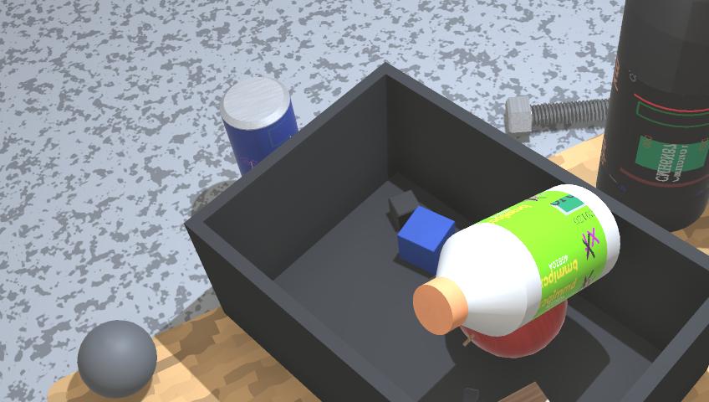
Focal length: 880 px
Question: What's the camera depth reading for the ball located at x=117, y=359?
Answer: It's roughly 624 mm from the lens.

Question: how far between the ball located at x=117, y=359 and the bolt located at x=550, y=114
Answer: Roughly 406 mm in a straight line.

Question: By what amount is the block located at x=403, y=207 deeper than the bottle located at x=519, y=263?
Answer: 214 mm more distance.

